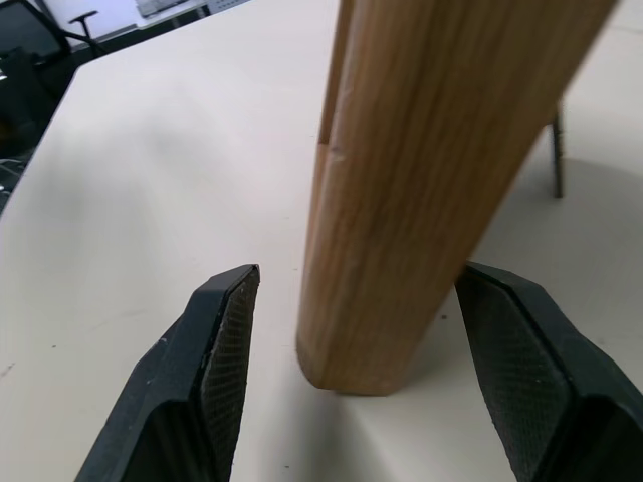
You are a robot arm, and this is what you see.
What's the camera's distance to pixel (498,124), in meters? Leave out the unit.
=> 0.062
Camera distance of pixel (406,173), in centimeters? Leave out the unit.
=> 6.6
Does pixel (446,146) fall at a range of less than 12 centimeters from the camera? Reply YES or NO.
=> YES
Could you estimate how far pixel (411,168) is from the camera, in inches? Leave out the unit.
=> 2.6
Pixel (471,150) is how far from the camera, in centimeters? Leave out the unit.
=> 6.3
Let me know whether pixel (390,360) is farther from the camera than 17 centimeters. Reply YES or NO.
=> NO
